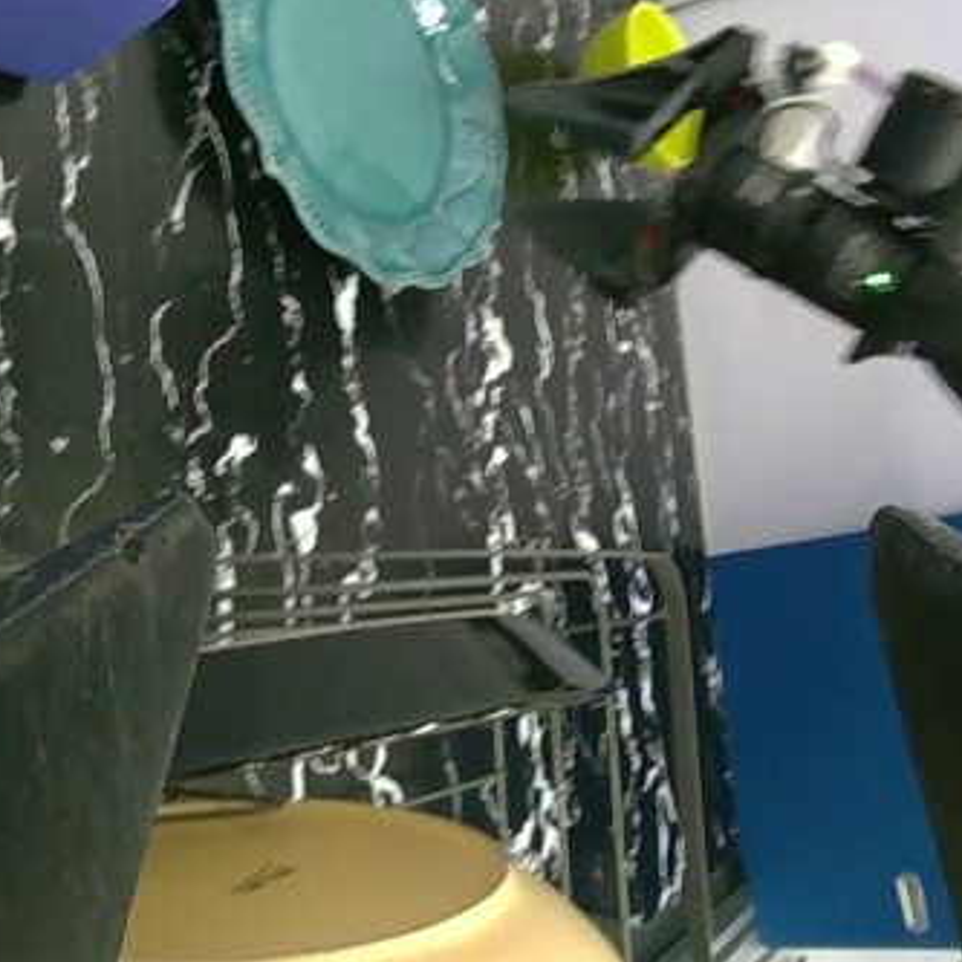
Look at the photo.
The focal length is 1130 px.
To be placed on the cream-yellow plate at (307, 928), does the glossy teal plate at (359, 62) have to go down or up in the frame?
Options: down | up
down
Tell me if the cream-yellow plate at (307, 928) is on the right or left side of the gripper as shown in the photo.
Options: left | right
left
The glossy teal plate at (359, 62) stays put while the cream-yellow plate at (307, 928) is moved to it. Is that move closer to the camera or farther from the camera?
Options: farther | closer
farther
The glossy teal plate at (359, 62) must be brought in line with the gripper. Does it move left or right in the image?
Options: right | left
right
